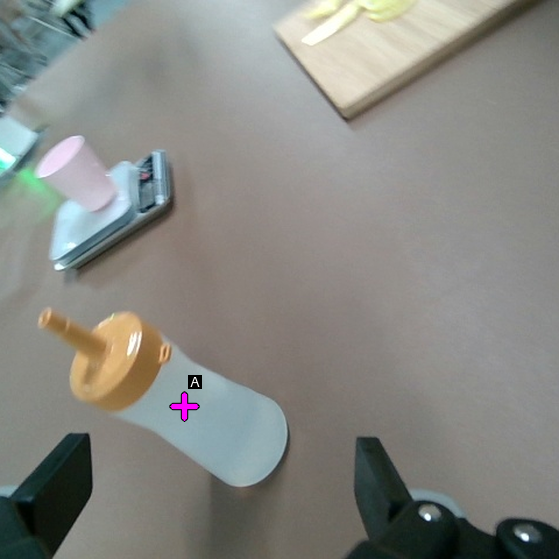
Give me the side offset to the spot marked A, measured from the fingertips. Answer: Estimate: 30 mm to the left.
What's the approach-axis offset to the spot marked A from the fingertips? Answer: I'd say 93 mm.
